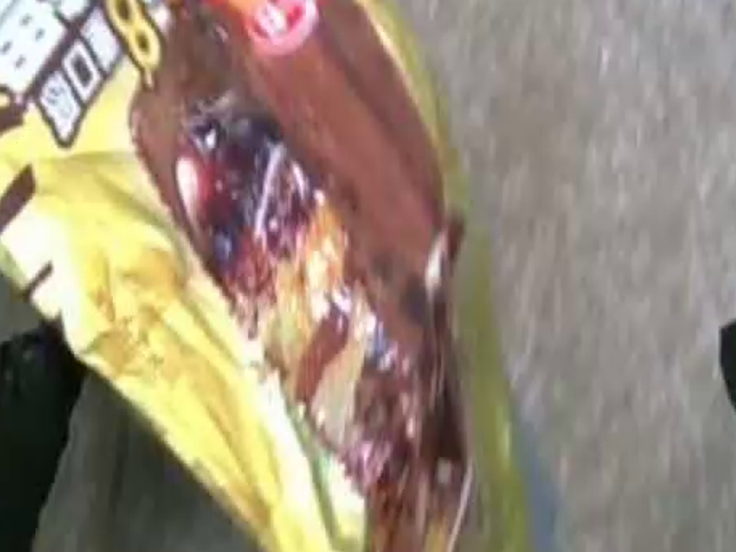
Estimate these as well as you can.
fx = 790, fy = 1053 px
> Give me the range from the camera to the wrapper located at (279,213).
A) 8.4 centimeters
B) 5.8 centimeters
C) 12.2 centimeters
C
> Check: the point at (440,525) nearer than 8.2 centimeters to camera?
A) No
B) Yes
A
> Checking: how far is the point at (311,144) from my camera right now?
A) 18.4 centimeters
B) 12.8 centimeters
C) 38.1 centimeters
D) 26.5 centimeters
B
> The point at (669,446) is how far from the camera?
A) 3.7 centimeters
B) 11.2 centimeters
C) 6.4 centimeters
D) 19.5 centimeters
D
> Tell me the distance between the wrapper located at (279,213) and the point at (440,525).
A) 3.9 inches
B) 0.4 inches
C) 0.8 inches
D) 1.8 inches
D
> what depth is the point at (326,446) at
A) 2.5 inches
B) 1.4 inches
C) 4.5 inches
C
